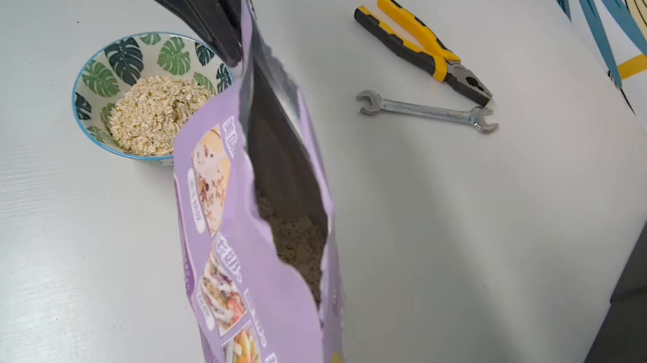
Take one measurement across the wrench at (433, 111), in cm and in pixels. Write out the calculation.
Real size ≈ 13.5 cm
Edge pixels: (359, 100), (485, 120)
Size in the image = √((485 - 359)² + (120 - 100)²) = 128 px
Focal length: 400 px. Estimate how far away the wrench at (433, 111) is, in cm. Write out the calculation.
Distance from the camera = focal length × real size / size in the image = 400 × 13.5 / 128 = 42.2 cm
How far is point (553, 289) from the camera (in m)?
0.363
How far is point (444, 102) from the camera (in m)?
0.437
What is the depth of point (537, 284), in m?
0.363
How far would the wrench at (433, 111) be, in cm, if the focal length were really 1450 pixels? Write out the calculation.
Distance from the camera = focal length × real size / size in the image = 1450 × 13.5 / 128 = 152.9 cm
